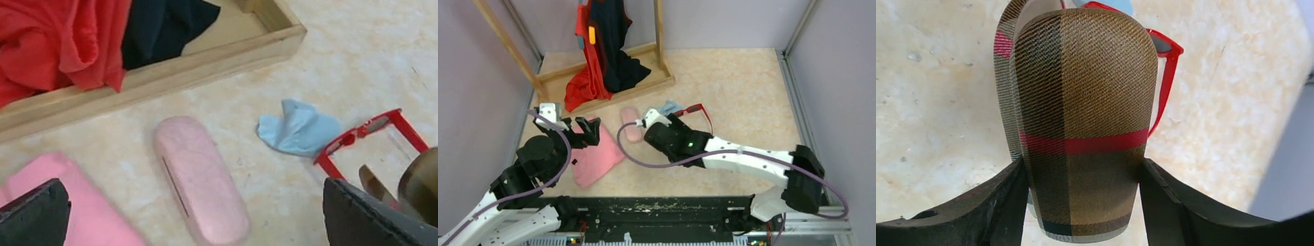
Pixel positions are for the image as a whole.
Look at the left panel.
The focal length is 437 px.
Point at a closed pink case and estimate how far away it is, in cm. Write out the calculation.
Pixel: (200, 184)
Endpoints: (174, 193), (228, 170)
Span in pixels = sqrt((228 - 174)**2 + (193 - 170)**2) = 59 px
Actual span ~ 6.5 cm
Depth = focal length * actual span / span in pixels = 437 * 6.5 / 59 = 48.1 cm
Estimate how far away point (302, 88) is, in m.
0.613
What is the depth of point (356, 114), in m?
0.606
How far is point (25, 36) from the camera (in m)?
0.475
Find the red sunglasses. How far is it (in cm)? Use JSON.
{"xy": [408, 129], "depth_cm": 57.0}
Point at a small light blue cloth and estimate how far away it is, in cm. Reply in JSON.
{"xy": [298, 129], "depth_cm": 54.1}
